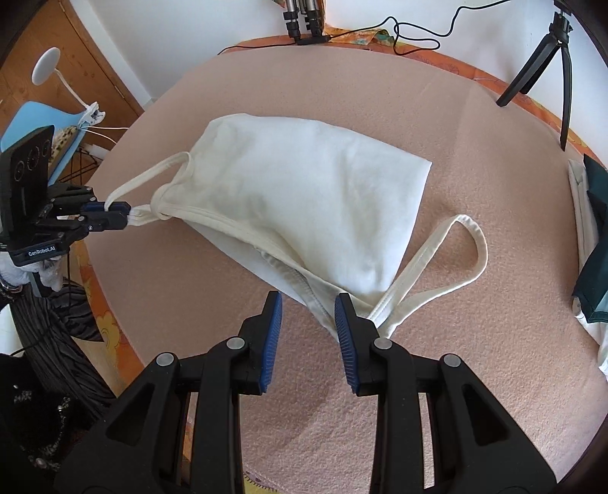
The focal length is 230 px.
Operator: Estimate depth: pixel (420, 367). Use a full sentence.
Robot: The camera is separated from pixel (420, 367) by 6.5 centimetres.
Operator: How far back from the lens is pixel (320, 124)? Use a full sentence.
Robot: Measured from the camera, pixel (320, 124) is 18.4 centimetres away.
Operator: Which sits further from the lens, pixel (417, 276) or pixel (145, 238)? Use a full sentence.
Robot: In terms of distance to the camera, between pixel (145, 238) and pixel (417, 276) the larger belongs to pixel (145, 238).
Operator: Measured from the camera, is pixel (218, 202) farther than pixel (319, 275)? Write 1 for yes and 0 for no.
Robot: 1
Operator: How far is pixel (154, 243) from me, looking through this camera? Use a full sentence.
Robot: The camera sees pixel (154, 243) at a depth of 19.9 centimetres.
Operator: Pixel (154, 243) and pixel (145, 238): distance? Use a full sentence.
Robot: Going straight from pixel (154, 243) to pixel (145, 238) covers 2.1 centimetres.
